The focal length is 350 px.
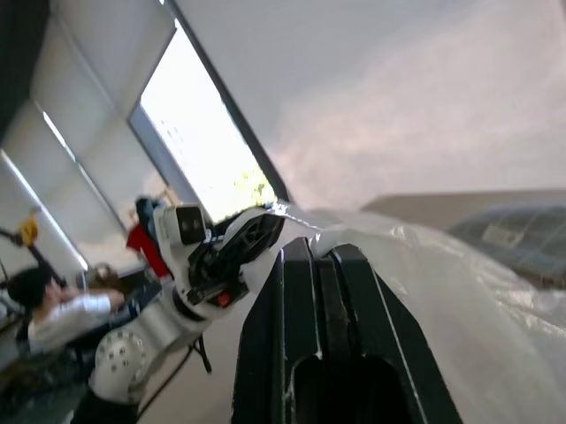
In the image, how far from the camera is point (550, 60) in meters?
0.60

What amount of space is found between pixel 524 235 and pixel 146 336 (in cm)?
41.4

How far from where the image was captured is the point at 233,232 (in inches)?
11.42

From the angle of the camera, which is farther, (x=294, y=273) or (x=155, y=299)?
(x=155, y=299)

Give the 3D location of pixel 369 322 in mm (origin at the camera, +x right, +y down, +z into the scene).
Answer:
(16, 20, 63)

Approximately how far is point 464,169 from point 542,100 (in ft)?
0.71

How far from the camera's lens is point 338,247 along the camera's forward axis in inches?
3.47

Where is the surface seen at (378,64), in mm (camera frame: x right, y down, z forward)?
(252, -367, 865)

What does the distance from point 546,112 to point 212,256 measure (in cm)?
69.4

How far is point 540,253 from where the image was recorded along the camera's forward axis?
1.137 ft

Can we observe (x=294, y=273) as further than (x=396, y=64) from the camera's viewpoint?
No

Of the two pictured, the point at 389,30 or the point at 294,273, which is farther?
the point at 389,30

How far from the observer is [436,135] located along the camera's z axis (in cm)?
84.3

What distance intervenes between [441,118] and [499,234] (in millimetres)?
496

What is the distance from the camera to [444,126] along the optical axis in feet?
2.69

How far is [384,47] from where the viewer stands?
2.746ft

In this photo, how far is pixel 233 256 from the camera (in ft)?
0.97

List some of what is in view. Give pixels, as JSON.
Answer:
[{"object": "person", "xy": [45, 308]}]
